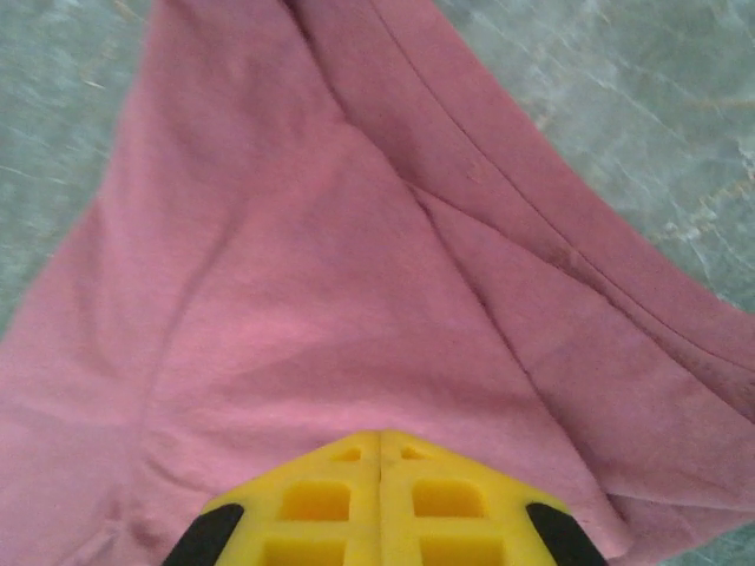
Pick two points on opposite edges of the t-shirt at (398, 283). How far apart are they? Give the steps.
Actual span ≈ 23.6 cm
Endpoints: (35, 283), (696, 283)
Span in pixels = 696 − 35 = 661 px
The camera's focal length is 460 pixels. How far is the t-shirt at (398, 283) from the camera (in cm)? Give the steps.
Depth = focal length × actual span / span in pixels = 460 × 23.6 / 661 = 16.4 cm
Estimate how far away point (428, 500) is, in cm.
7.1
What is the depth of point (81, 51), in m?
0.177
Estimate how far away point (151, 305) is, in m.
0.170
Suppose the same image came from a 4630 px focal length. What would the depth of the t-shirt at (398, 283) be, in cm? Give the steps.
Depth = focal length × actual span / span in pixels = 4630 × 23.6 / 661 = 165.3 cm
